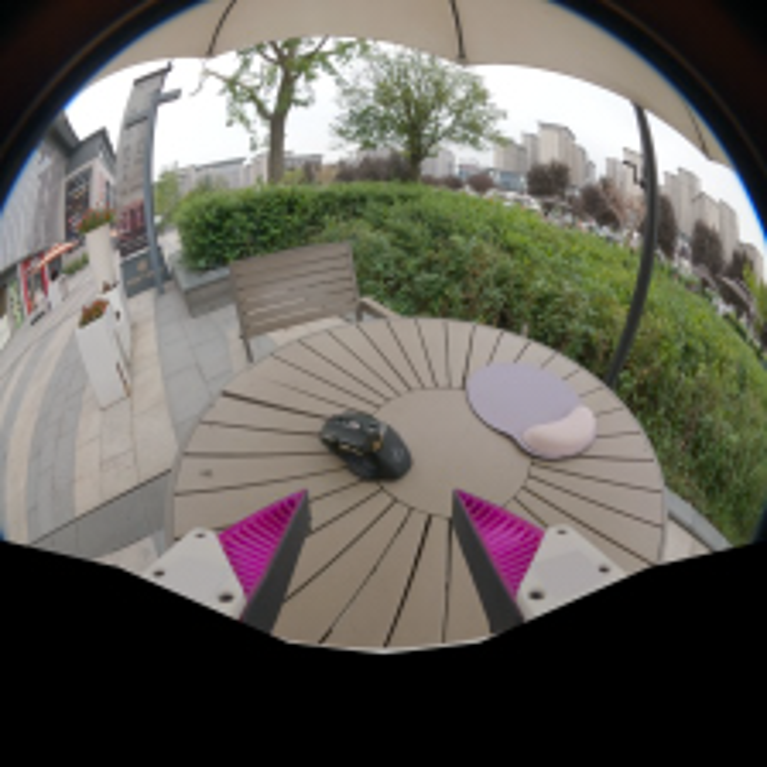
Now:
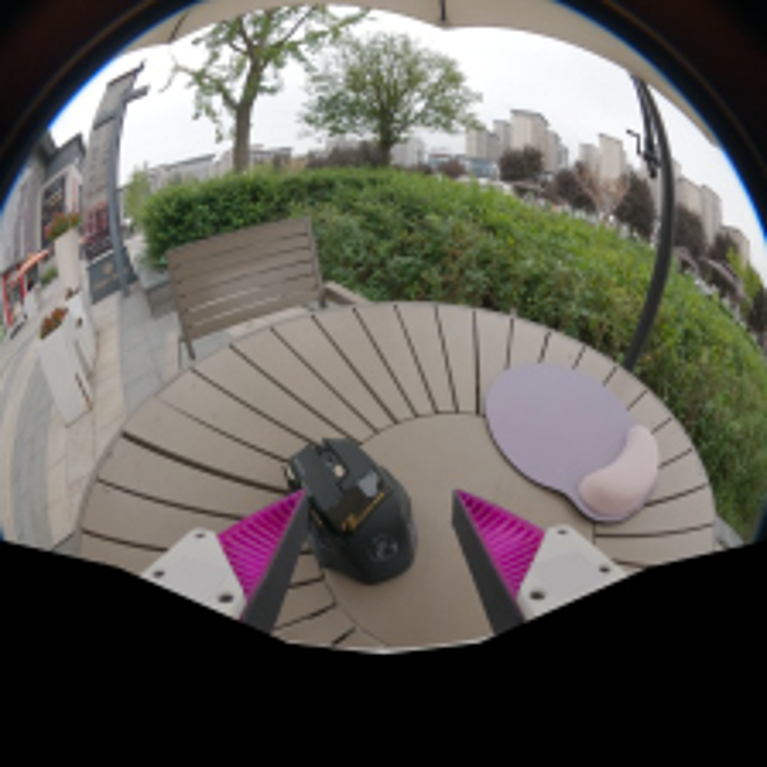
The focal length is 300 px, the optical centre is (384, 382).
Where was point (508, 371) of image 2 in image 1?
[489, 366]
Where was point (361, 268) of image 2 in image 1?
[390, 282]
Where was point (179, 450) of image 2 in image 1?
[272, 402]
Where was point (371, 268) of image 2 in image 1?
[399, 283]
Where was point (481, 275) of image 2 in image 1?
[497, 293]
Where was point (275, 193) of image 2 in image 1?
[310, 206]
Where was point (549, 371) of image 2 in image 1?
[520, 368]
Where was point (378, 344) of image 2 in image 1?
[402, 346]
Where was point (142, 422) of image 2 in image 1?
[237, 387]
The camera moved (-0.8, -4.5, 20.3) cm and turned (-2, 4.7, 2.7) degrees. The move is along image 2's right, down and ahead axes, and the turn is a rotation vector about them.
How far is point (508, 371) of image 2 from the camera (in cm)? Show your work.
In image 1: (489, 366)
Lens distortion: too large to triangulate
Depth by eye ≈ 37.7 cm
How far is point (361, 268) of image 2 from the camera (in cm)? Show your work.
In image 1: (390, 282)
Lens distortion: small
Corrected for the turn = (390, 282) rotated by (2, -4.7, -2.7) degrees = (360, 270)
Disparity in y = 270 - 268 = 2 px, too small to triangulate
Depth by eye ≈ 218.8 cm
